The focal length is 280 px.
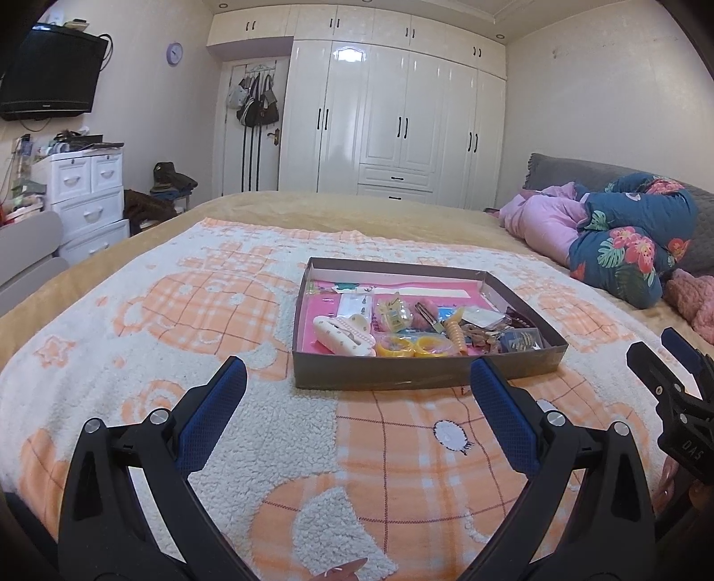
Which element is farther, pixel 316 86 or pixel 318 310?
pixel 316 86

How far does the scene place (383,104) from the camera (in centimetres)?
230.3

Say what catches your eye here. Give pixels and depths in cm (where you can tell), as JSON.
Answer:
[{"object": "shallow brown box", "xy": [393, 378], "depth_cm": 21.9}, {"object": "rolled floral quilt", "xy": [625, 250]}]

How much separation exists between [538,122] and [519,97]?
0.49 m

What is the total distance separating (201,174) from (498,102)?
347.6cm

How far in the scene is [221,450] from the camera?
5.57 inches

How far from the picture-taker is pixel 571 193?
1.25 meters

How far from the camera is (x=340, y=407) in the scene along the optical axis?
19.8 cm

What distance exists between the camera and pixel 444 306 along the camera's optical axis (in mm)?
379

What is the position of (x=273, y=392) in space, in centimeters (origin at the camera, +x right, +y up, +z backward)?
(-6.7, -8.7, -20.4)

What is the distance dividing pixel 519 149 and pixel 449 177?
0.84 m

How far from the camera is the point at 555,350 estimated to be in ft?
0.78

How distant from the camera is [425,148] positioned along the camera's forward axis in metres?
2.51

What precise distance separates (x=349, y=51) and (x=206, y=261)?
9.216 ft

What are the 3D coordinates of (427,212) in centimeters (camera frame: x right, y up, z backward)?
(36.3, 37.1, -135.2)

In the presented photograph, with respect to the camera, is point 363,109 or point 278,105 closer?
point 363,109

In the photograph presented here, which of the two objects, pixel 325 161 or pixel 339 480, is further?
pixel 325 161

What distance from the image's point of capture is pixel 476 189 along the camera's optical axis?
268.7 centimetres
